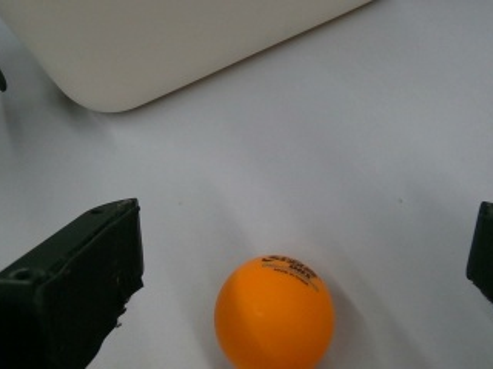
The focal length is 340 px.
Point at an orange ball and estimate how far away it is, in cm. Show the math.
Location: (276, 312)
Edges: (214, 312), (333, 312)
Size in the image = 333 - 214 = 119 px
Actual size ≈ 3.8 cm
Distance = focal length × actual size / size in the image = 340 × 3.8 / 119 = 10.9 cm
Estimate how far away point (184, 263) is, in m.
0.15
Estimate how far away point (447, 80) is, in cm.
19.7
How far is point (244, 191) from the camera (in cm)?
16.6
